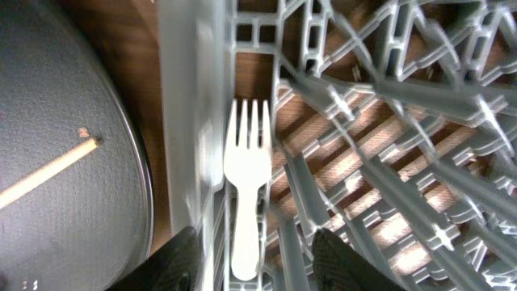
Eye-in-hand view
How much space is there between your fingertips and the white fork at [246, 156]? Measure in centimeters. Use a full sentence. Right now, the white fork at [246, 156] is 7.2cm from the gripper tips.
